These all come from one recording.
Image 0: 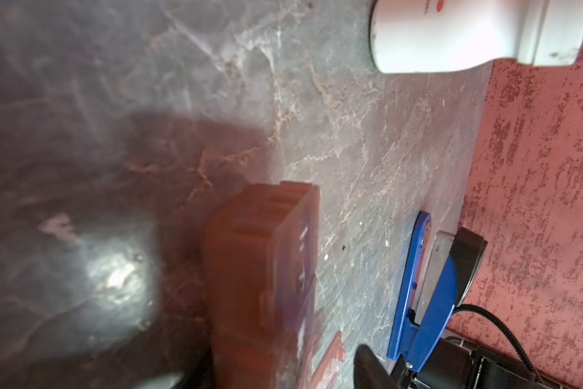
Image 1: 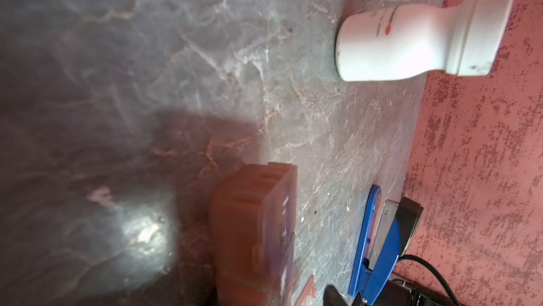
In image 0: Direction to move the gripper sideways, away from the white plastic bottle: left.
